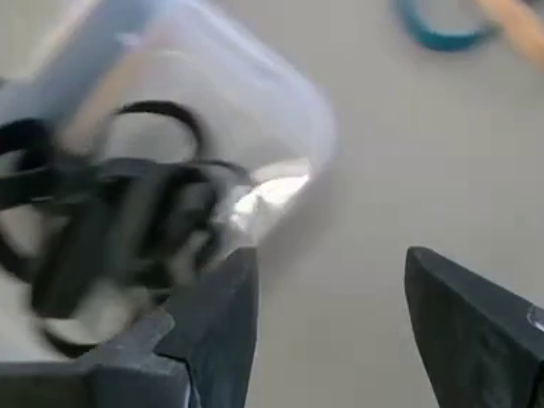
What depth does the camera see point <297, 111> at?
The depth is 24.8 cm.
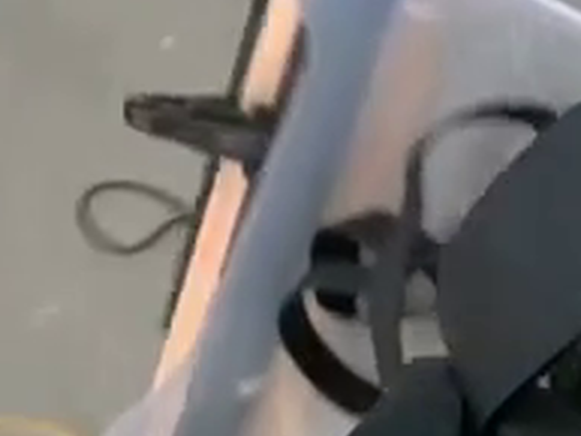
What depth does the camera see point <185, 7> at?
The depth is 143.8 cm.
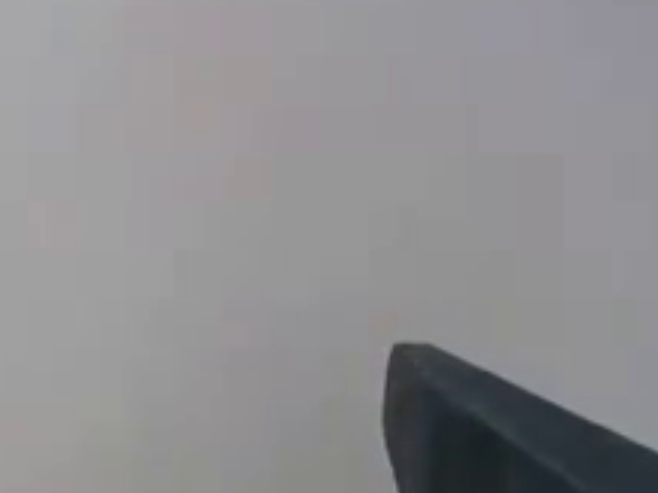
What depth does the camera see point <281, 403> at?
The depth is 24.6 cm.
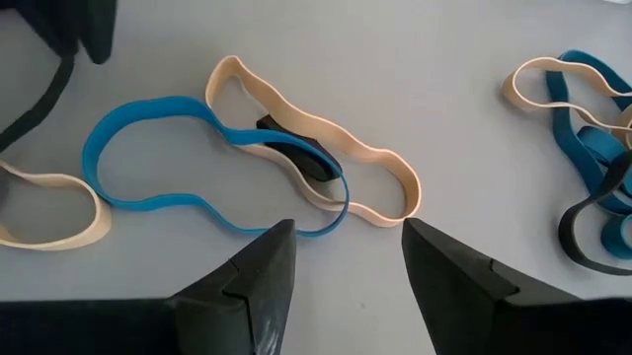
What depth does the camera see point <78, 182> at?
The depth is 16.4 cm.
